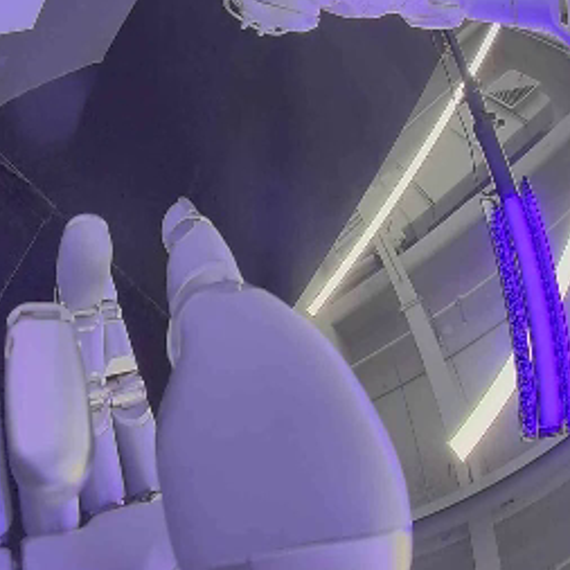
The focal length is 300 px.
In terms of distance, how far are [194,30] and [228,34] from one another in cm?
12.2

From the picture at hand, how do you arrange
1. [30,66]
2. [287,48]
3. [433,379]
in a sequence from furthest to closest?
1. [433,379]
2. [287,48]
3. [30,66]

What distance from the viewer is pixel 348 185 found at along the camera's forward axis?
1.478m

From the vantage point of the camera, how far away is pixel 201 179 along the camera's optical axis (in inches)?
41.89

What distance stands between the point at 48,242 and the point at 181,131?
0.537 meters

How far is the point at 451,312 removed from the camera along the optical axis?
2.662 meters

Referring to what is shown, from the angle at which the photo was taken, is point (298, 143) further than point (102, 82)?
Yes

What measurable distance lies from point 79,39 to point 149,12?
19.14 inches

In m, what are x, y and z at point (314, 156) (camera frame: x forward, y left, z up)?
(1.313, -0.142, 0.440)

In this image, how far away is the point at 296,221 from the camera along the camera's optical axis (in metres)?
1.383

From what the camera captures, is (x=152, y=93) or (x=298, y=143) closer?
(x=152, y=93)

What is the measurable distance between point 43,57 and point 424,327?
2654 millimetres

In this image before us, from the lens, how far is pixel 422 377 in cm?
256.6

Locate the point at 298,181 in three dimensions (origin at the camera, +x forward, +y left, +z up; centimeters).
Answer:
(131.1, -6.8, 35.2)

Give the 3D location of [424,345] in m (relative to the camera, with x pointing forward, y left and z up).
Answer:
(2.353, -1.120, -0.352)

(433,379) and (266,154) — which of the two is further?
(433,379)

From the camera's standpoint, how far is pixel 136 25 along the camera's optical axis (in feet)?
2.466

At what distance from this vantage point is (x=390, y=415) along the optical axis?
2599mm

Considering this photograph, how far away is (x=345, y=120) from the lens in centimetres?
134.0

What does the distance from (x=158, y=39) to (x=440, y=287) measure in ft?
8.856

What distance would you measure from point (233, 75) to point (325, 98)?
0.428 meters

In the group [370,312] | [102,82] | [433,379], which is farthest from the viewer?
[370,312]

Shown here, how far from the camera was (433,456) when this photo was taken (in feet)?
7.398
